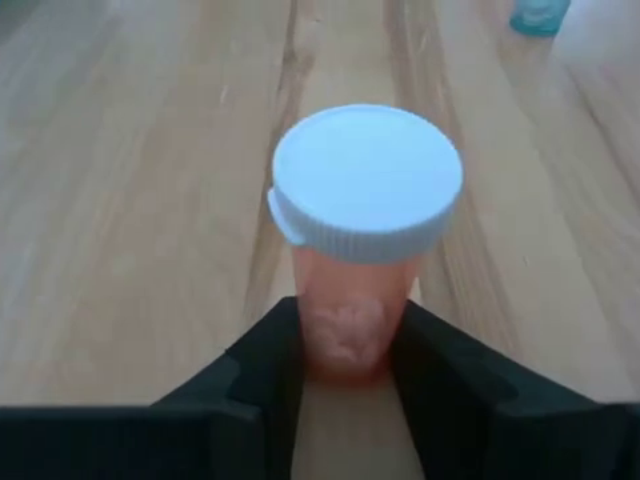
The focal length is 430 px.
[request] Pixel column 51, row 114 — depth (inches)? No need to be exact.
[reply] roughly 7 inches
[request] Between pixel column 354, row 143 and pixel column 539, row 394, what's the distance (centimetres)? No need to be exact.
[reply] roughly 4 centimetres
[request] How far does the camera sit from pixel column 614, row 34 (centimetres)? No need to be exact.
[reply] roughly 20 centimetres
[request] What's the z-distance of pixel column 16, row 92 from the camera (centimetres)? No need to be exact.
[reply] roughly 18 centimetres
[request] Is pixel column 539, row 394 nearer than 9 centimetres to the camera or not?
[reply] yep
